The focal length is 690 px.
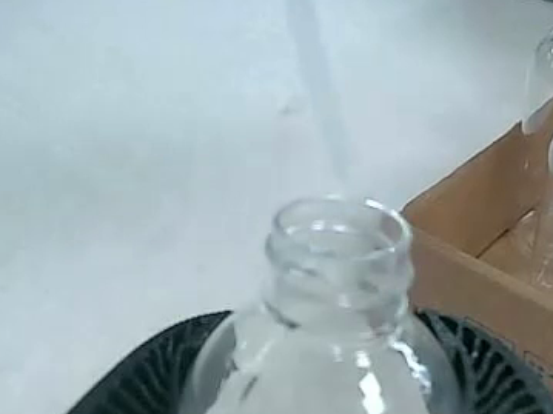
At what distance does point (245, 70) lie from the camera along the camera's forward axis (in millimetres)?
456

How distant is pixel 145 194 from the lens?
0.359 m

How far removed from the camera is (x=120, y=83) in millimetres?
458

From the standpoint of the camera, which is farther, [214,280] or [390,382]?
[214,280]

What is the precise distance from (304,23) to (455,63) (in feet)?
0.407

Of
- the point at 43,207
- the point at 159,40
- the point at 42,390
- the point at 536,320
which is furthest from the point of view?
the point at 159,40

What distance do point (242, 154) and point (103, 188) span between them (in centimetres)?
7.3

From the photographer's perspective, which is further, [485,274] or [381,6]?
[381,6]

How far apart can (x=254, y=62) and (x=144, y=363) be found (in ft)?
1.248

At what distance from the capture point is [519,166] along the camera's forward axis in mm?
278

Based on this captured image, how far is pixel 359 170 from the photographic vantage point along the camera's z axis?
1.162 ft

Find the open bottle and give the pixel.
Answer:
(322,385)

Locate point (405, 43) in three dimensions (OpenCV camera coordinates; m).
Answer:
(0.086, -0.109, 0.459)

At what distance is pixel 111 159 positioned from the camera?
389mm

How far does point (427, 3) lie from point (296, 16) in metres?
0.097

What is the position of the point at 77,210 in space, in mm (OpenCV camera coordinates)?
(-98, 2, 356)

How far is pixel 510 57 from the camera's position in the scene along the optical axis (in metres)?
0.429

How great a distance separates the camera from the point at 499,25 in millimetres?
465
